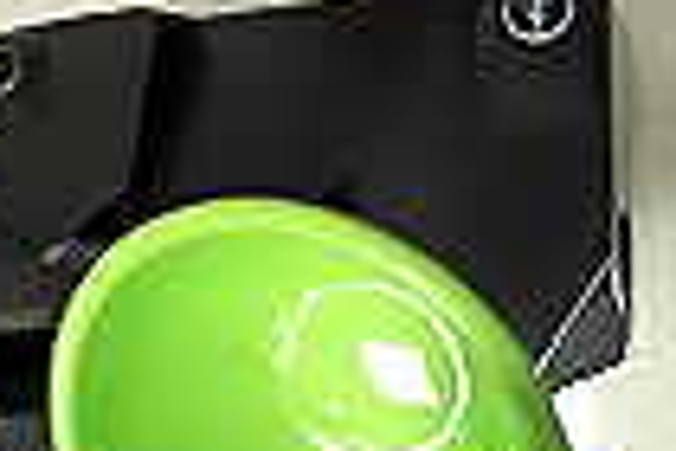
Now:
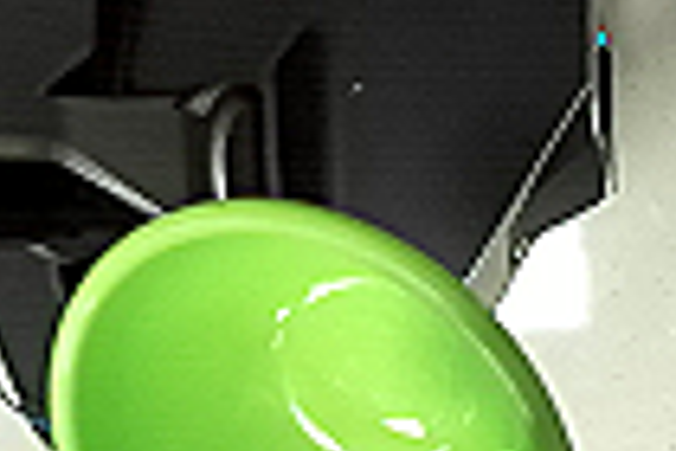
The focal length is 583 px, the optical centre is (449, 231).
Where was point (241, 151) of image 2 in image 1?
hidden
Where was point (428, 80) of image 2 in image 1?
[453, 240]
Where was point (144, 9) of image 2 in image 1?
[181, 149]
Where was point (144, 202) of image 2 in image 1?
hidden
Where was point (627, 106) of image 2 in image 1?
[643, 258]
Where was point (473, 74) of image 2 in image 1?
[498, 237]
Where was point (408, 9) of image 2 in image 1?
[438, 171]
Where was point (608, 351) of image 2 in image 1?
out of view
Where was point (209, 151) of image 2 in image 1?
hidden
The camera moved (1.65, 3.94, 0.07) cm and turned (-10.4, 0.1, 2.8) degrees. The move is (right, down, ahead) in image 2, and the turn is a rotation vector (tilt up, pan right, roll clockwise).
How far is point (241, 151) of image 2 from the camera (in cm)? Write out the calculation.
In image 1: hidden, so can't triangulate
Depth: about 39.7 cm
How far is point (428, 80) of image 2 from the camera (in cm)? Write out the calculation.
In image 1: (453, 240)
Lens distortion: small
With the camera's turn undone = (453, 240) rotated by (10.4, -0.1, -2.8) degrees = (450, 133)
Shift in y = 133 - 80 = 53 px
Pixels from centre = 133 - 231 = -98 px
Depth = (focal length * move down - pixels from centre * move ahead) / shift = (583 * 3.94 - (-98) * 0.07) / 53 = (2297.02 - (-6.86)) / 53 = 2303.88 / 53 = 43.5 cm
